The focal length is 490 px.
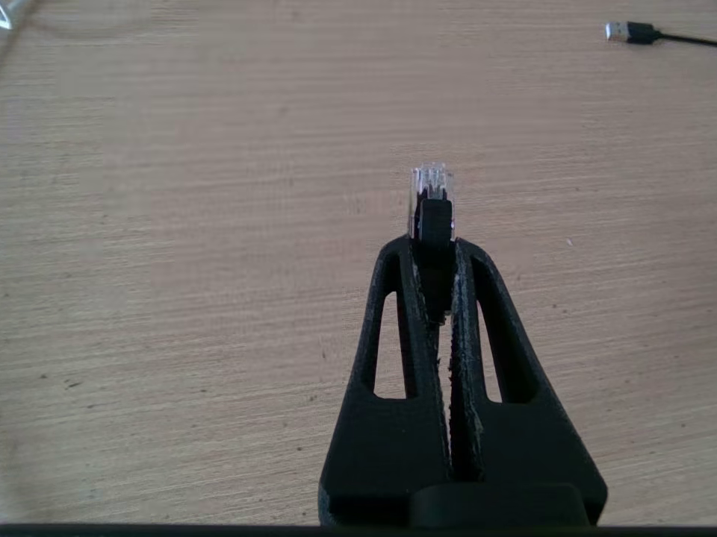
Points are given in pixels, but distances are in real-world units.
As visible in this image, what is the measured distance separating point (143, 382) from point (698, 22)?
384mm

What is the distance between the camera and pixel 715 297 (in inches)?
9.20

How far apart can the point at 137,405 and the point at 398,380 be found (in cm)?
10.8

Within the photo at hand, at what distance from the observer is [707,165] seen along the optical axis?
0.861 feet

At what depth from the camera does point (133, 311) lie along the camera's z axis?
0.710 ft

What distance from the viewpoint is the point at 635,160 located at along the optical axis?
25.9cm

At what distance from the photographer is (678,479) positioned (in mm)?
203

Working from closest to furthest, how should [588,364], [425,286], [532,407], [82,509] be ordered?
[532,407]
[425,286]
[82,509]
[588,364]

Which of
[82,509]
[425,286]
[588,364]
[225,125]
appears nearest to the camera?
[425,286]

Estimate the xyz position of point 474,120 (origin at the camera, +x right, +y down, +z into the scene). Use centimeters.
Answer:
(6.3, -8.0, 26.0)

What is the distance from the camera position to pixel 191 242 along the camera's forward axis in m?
0.228

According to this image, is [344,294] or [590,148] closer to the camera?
[344,294]

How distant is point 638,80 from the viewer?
0.916ft

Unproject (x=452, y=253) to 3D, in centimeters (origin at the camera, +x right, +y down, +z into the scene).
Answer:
(2.3, -0.4, 11.6)

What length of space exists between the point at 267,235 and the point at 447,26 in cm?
16.4

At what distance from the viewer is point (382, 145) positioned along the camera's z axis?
0.823 feet

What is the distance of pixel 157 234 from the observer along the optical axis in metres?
0.229

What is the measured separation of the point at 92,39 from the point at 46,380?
0.173m

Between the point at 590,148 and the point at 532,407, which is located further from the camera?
the point at 590,148

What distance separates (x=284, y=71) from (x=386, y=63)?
5.5 centimetres

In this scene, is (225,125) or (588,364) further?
(225,125)

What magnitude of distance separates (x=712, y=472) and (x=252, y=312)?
0.217 meters

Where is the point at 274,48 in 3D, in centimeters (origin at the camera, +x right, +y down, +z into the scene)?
(-4.4, -11.8, 26.7)
